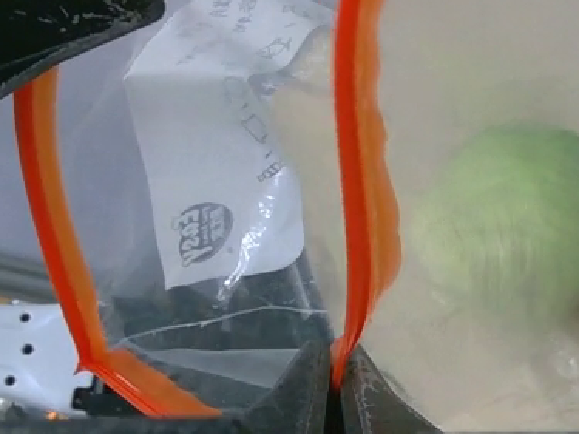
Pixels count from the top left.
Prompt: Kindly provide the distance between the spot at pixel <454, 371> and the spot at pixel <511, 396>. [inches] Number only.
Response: 1.5

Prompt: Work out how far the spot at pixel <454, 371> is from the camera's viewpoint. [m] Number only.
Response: 0.381

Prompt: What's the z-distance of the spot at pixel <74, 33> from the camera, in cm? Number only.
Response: 15.9

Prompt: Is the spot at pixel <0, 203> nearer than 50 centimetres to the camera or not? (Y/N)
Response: N

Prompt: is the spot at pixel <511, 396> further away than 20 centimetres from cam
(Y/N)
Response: Y

